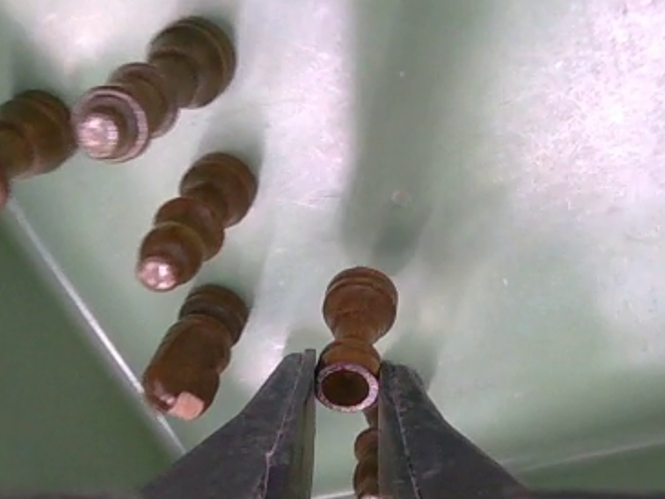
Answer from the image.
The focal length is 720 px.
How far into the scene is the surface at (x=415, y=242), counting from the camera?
6.7 inches
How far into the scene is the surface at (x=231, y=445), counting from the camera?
3.7 inches
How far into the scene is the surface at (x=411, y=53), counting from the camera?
5.9 inches
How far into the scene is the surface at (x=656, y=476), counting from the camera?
6.9 inches
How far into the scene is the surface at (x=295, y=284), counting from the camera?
7.1 inches
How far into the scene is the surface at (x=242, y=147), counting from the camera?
6.5 inches
